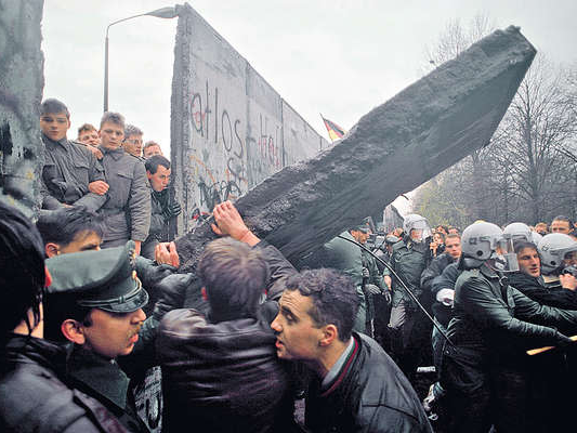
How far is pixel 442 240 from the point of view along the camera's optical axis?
29.1ft

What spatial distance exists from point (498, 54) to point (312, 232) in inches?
57.9

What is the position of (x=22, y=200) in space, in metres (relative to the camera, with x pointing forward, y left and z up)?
(2.21, 1.52, 0.09)

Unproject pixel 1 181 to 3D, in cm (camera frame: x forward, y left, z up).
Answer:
(212, 157, 19)

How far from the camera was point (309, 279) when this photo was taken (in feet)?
6.01

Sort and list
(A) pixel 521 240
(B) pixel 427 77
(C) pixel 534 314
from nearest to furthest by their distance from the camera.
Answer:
(B) pixel 427 77, (C) pixel 534 314, (A) pixel 521 240

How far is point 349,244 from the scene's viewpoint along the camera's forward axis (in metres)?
4.19

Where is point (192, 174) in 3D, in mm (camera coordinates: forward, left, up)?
(4710, 1181, 512)

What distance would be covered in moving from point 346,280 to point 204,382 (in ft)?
2.67

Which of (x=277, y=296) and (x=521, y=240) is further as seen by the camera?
(x=521, y=240)

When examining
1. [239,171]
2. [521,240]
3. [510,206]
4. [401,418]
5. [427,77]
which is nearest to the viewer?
[401,418]

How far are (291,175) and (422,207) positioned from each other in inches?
1073

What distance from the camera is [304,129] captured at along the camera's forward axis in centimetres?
1190

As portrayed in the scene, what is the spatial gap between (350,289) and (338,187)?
22.5 inches

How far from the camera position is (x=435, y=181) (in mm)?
29634

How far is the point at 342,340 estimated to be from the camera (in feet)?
5.99

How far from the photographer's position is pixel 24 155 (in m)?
2.24

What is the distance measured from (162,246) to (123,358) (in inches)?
26.2

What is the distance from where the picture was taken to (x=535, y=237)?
537cm

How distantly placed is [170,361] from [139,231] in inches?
89.0

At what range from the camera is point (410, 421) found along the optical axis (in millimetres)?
1614

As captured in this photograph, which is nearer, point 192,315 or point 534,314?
point 192,315

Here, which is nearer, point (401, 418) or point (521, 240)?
point (401, 418)
